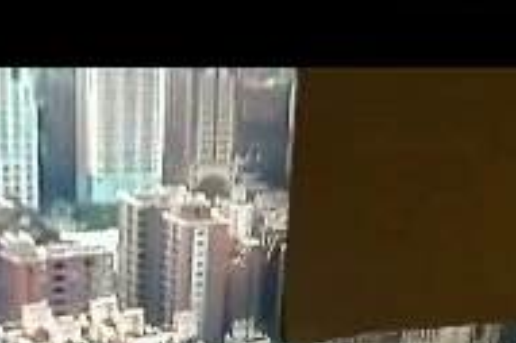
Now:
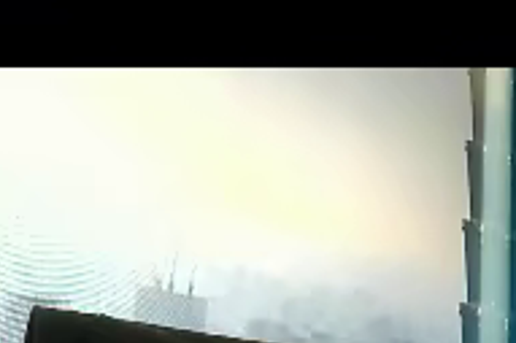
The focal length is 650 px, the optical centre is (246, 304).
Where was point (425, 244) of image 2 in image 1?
out of view
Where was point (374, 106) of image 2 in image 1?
out of view
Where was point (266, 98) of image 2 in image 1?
out of view
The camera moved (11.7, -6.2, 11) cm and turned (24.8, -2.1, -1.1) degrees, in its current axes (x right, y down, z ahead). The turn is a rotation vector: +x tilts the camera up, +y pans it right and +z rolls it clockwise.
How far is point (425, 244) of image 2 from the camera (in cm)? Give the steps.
Match in image 1: out of view, so can't triangulate
Depth by eye ≈ 27.5 cm
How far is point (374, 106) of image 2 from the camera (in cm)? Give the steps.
Match in image 1: out of view, so can't triangulate
Depth by eye ≈ 27.6 cm
